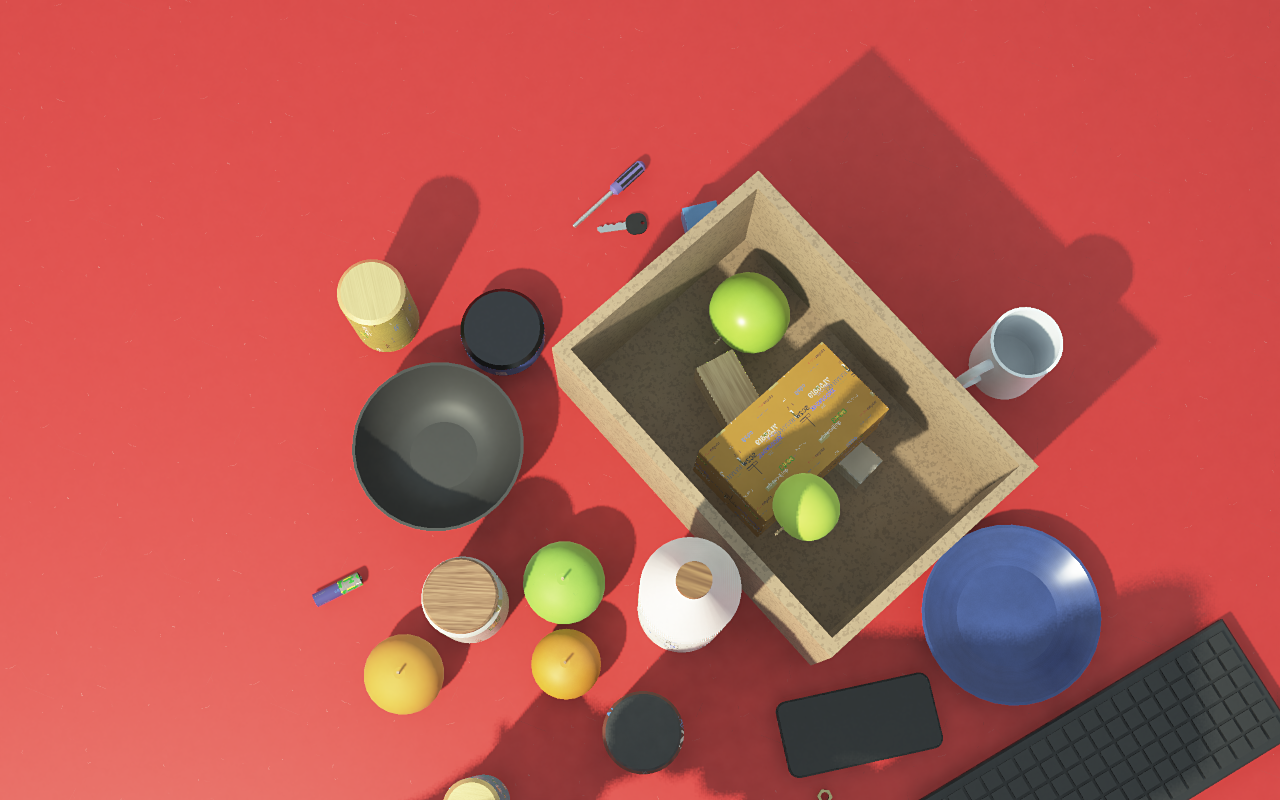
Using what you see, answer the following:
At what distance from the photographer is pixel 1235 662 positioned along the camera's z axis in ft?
5.40

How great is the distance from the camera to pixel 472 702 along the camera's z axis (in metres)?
1.65

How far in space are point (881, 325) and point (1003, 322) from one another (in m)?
0.16

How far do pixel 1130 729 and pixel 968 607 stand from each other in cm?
19.4

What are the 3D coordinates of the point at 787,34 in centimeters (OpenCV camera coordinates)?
(15.8, -39.2, 179.1)

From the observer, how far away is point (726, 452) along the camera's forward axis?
1.58 m

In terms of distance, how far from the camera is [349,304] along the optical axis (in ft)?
5.25

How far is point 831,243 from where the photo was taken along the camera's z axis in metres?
1.75

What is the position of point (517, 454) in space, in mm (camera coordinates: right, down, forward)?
(-121, 54, 1653)

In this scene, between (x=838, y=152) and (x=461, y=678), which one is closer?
(x=461, y=678)

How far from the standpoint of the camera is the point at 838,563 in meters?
1.68

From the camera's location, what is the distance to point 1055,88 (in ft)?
5.84

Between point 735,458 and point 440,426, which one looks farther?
point 440,426

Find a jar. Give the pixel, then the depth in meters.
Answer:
(465, 600), 1.552 meters

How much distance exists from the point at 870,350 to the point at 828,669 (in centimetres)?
32.0

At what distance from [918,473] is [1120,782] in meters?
0.36

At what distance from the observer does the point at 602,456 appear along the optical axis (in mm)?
1698

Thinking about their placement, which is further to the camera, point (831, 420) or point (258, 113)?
point (258, 113)
